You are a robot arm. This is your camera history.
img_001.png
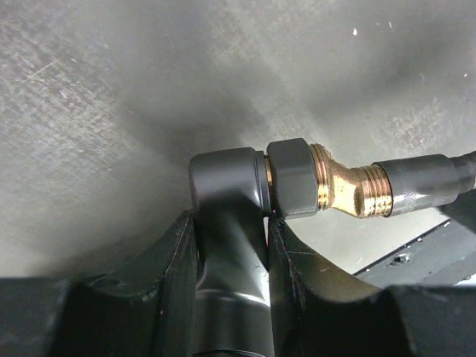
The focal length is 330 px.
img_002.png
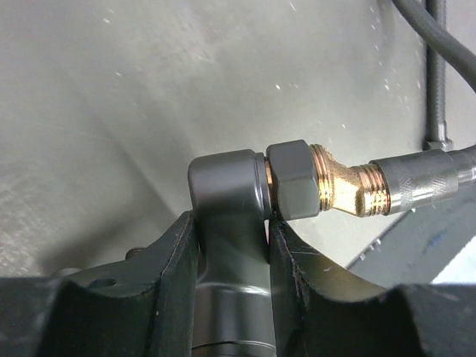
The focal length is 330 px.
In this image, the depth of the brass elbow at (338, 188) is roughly 118 mm.
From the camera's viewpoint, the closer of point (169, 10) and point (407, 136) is point (169, 10).
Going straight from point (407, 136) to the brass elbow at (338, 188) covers 239 mm.
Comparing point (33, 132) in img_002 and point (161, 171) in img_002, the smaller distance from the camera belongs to point (33, 132) in img_002.
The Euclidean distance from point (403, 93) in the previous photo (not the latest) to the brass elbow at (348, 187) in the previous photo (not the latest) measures 75 mm.
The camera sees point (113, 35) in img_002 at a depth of 181 mm.
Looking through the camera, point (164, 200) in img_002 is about 221 mm away.
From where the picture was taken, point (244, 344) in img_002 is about 115 mm away.
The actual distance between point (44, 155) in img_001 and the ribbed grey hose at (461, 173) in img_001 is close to 168 mm.
